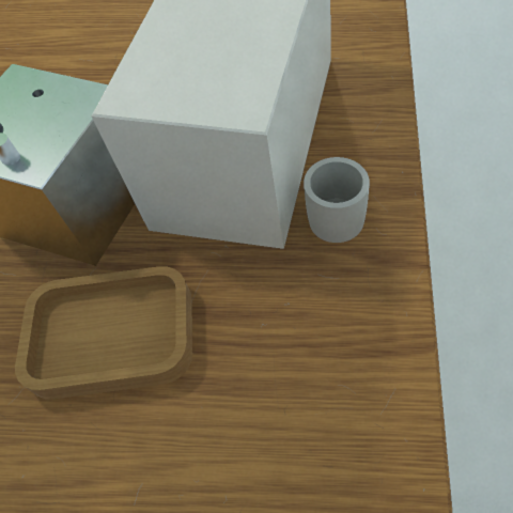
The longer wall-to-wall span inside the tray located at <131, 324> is 65 mm.
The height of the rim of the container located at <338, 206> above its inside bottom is 28 mm.
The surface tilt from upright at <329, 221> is 1 degree.
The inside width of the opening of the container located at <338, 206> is 25 mm.
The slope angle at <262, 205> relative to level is 90 degrees.
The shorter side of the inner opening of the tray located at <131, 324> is 45 mm.
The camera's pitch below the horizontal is 57 degrees.
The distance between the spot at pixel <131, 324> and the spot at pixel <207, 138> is 96 mm.
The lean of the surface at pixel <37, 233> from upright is 0 degrees.
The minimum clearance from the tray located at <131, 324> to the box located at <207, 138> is 26 mm.
